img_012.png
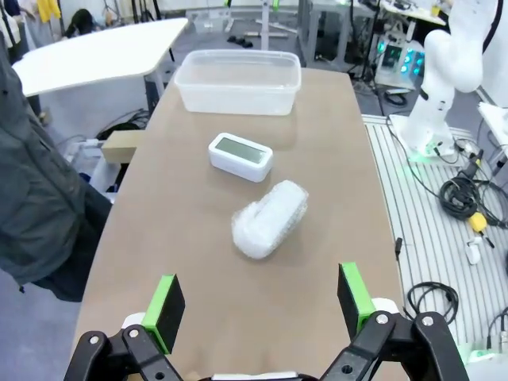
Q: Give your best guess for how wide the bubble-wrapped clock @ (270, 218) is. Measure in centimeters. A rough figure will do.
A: 8
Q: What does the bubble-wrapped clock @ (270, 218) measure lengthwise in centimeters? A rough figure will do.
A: 16
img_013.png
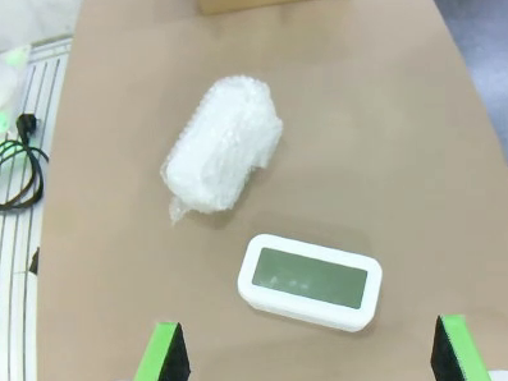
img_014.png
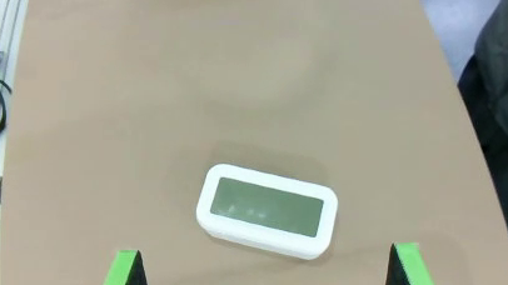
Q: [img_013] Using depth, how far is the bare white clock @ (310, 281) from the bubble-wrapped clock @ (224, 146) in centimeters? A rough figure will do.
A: 17
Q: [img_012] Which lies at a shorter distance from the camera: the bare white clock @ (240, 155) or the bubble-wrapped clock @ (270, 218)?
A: bubble-wrapped clock
